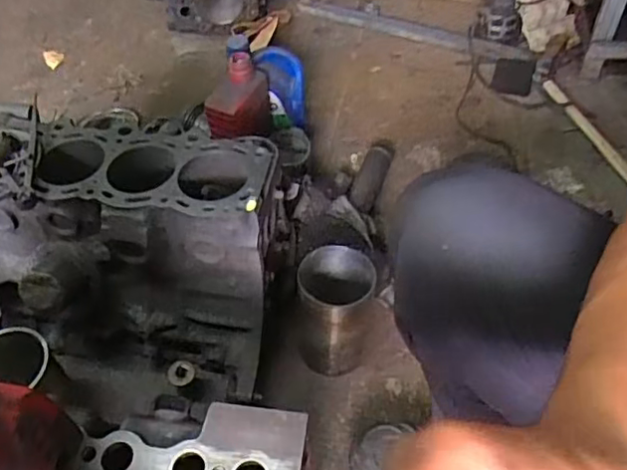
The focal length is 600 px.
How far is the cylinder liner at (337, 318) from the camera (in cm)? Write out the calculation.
Endpoints: (336, 244), (336, 376)
Physical size ≈ 17.5 cm
Size in the image = 376 - 244 = 132 px
Depth = focal length * physical size / size in the image = 600 * 17.5 / 132 = 79.5 cm
